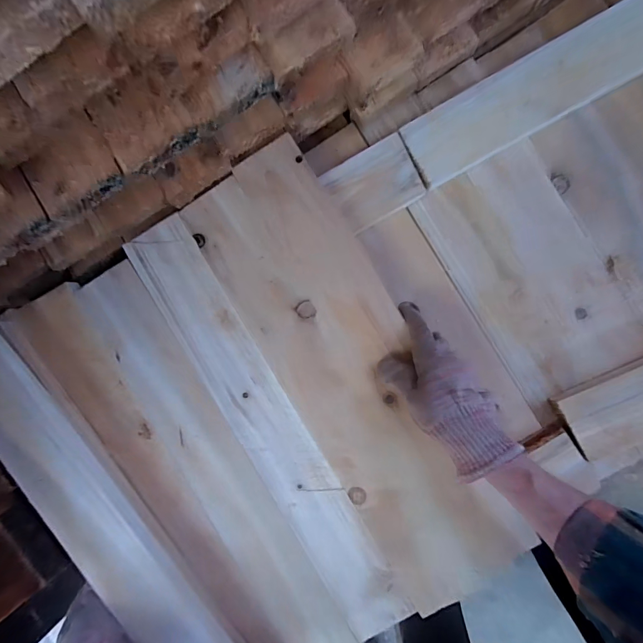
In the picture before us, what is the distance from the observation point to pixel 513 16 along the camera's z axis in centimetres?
38.9

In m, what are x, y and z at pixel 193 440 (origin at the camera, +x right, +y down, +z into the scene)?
(-0.138, 0.128, 0.403)

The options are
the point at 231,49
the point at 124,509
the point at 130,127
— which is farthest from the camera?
the point at 124,509

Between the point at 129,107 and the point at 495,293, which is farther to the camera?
the point at 495,293

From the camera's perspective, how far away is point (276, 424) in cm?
39.7

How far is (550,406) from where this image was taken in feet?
1.32

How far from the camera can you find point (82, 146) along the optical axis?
299 millimetres

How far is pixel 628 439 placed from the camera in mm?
399

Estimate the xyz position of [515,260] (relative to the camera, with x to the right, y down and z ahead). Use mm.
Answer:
(215, -67, 412)

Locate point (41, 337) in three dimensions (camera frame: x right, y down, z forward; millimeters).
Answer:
(-304, 17, 404)

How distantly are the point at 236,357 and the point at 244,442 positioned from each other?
9.1 centimetres

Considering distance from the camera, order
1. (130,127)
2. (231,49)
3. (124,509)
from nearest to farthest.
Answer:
(231,49) < (130,127) < (124,509)

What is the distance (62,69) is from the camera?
22.2 cm

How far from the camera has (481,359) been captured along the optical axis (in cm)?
41.4

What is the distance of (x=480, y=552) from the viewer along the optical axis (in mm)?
383

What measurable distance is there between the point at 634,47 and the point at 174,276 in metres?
0.54

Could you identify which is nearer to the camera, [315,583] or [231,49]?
[231,49]

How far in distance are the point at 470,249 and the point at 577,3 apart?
0.29 metres

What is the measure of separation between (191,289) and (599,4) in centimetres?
54.0

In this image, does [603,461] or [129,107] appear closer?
[129,107]

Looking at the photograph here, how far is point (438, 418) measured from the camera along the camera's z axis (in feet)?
1.05

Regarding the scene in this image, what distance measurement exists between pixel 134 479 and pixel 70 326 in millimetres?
180

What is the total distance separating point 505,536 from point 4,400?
0.53 m
